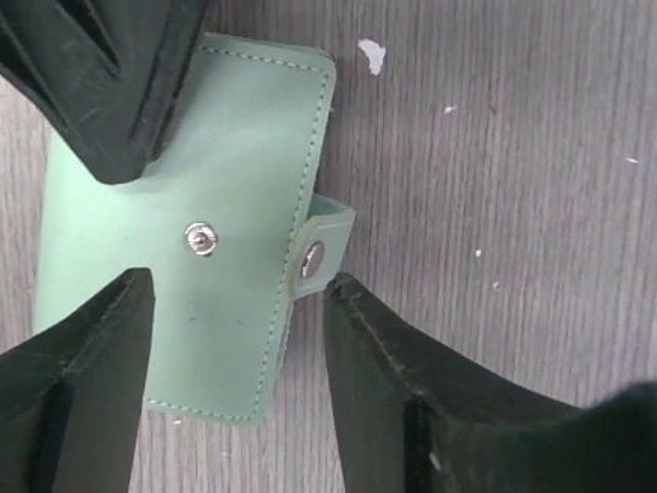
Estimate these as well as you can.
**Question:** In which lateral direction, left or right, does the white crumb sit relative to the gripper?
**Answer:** Right

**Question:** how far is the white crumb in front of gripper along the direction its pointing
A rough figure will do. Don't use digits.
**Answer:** Three inches

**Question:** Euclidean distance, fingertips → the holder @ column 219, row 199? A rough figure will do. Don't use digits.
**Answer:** One inch

